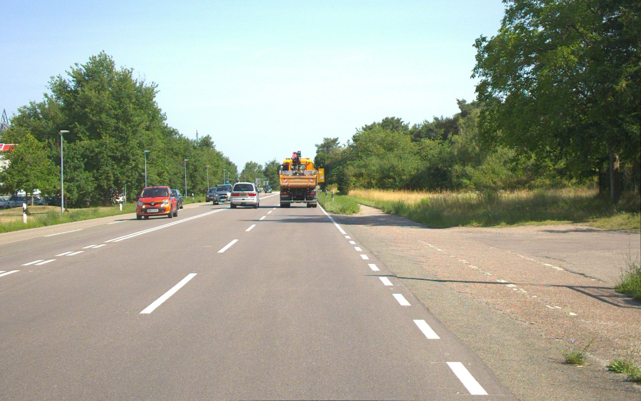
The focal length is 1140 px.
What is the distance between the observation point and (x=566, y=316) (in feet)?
45.2

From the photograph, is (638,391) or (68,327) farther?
(68,327)

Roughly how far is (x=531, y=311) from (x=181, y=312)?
4343 mm

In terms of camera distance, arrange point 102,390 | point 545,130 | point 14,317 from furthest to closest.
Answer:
point 545,130 → point 14,317 → point 102,390

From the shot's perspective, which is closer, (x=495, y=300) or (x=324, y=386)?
(x=324, y=386)

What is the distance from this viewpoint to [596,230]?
35958mm

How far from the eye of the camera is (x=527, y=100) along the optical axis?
4415cm

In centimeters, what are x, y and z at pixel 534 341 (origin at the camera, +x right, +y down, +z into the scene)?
(217, 145, 1152)

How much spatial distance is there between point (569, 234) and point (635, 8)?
12.0 metres

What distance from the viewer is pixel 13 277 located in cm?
1823

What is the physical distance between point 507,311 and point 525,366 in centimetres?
452

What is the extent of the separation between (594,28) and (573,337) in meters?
34.9

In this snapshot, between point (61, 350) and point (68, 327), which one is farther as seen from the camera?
point (68, 327)

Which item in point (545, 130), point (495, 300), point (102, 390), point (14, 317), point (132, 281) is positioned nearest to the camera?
point (102, 390)

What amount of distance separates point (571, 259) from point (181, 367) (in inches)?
640

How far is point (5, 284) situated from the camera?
1712cm

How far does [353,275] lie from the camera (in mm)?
18639

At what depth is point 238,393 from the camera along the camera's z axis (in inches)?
326

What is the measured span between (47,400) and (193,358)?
6.66 feet

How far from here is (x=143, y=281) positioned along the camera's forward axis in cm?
1775

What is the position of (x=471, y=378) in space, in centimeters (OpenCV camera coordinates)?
(119, 141, 893)

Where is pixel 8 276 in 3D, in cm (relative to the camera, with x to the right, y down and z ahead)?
(-503, 129, 1854)

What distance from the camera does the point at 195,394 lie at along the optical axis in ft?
27.0
